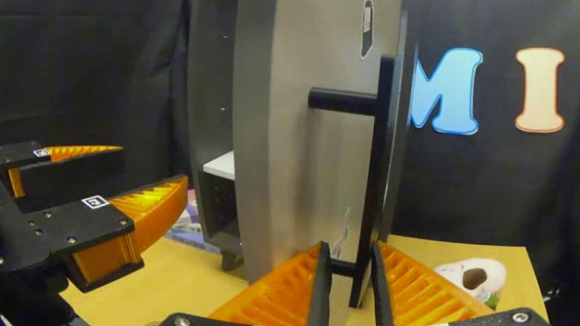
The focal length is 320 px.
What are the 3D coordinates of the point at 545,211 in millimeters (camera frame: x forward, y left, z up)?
(663, -701, -202)

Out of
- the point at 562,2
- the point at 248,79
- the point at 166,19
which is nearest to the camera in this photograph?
the point at 248,79

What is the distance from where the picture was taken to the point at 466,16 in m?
0.668

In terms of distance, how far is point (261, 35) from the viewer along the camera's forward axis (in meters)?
0.087

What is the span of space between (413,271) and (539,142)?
822 millimetres

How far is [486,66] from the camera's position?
0.671m

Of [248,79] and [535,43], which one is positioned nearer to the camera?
[248,79]

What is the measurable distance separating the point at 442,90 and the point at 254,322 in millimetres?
817

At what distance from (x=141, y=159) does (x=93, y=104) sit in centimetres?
24.8

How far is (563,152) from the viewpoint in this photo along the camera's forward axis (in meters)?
0.611

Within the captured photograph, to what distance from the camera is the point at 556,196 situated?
641mm

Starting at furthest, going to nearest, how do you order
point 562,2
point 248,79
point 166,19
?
1. point 166,19
2. point 562,2
3. point 248,79

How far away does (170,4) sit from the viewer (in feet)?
2.817

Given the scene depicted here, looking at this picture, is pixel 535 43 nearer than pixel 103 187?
Yes

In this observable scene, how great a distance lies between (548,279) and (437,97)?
0.786 metres

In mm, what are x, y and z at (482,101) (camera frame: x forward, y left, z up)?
(692, -505, 167)

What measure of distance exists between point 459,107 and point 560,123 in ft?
1.021

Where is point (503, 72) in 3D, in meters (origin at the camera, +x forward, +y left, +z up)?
(0.653, -0.564, 0.254)

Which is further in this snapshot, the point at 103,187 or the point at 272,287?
the point at 103,187

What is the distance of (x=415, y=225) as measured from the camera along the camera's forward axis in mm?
831

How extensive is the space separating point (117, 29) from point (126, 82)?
0.178 metres

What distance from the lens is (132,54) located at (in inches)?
31.59

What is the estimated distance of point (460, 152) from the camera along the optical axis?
741 millimetres
